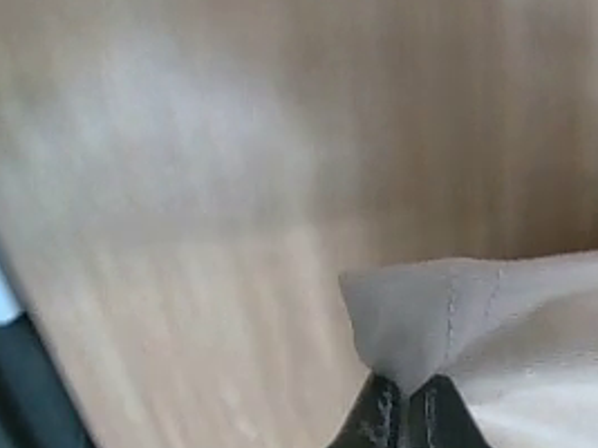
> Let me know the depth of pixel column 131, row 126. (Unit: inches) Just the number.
6.4
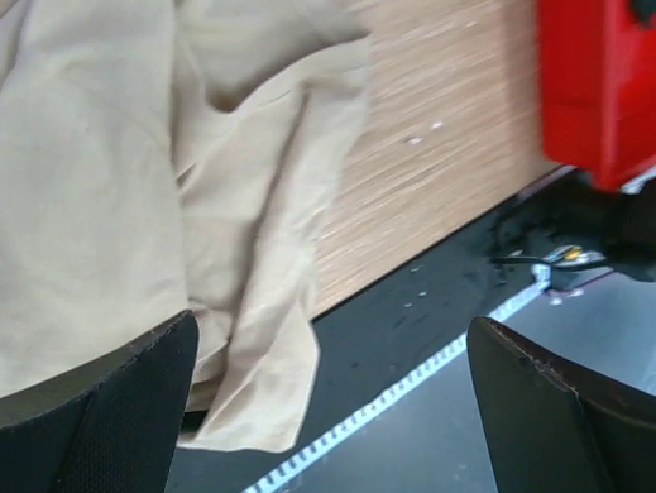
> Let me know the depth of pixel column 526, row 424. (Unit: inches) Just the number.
4.0
